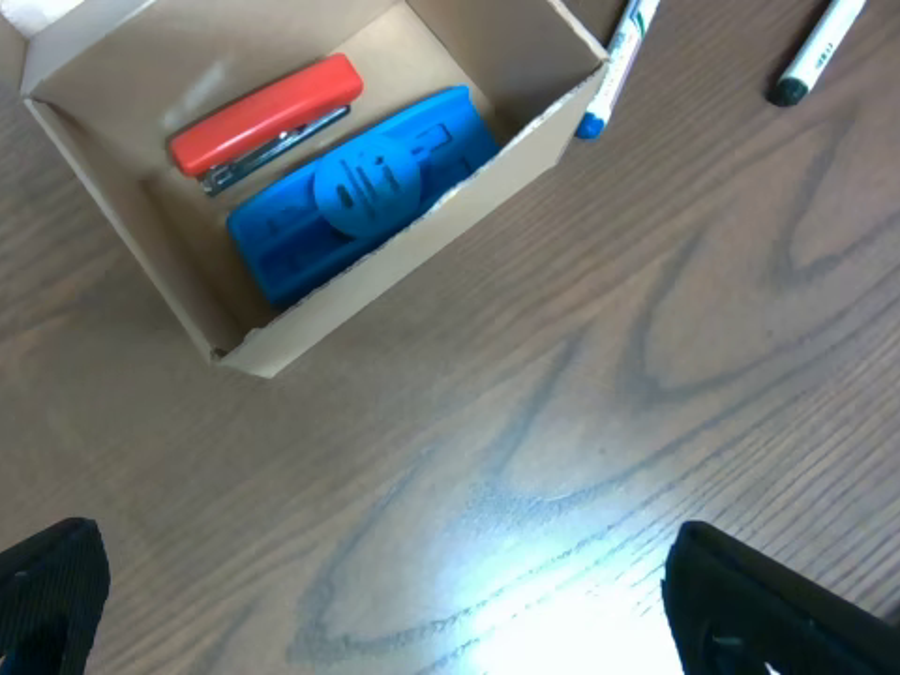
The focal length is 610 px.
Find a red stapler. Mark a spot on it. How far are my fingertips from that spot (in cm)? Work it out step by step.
Where the fingertips would meet: pixel (373, 554), depth ≈ 9.5 cm
Red stapler: pixel (267, 122), depth ≈ 30.2 cm
Forward = object depth - fingertip depth = 30.2 - 9.5 = 20.7 cm
Right of the fingertips ≈ -5.5 cm
Down from the fingertips ≈ -14.1 cm
Distance = √(forward² + right² + down²) = √(20.7² + (-5.5)² + (-14.1)²) = 25.6 cm
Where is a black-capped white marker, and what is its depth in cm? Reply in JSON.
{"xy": [816, 45], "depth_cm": 31.3}
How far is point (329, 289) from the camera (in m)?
0.231
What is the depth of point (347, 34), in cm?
34.1
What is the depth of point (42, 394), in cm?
32.8
